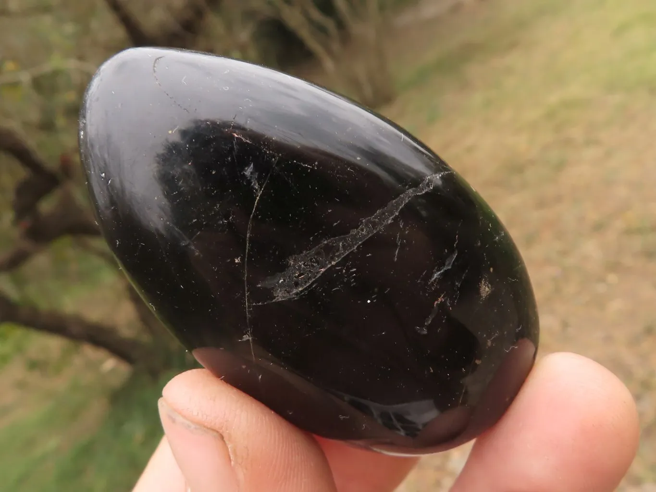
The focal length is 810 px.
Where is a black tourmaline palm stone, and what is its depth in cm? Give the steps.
Location: (309, 251)
Endpoints: (89, 87), (509, 402)
Size in pixels = √((509 - 89)² + (402 - 87)²) = 525 px
Real size ≈ 6.7 cm
Distance from the camera = focal length · real size / size in pixels = 810 · 6.7 / 525 = 10.3 cm
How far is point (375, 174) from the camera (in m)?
0.102
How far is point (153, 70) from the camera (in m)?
0.104
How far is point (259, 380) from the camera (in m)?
0.109
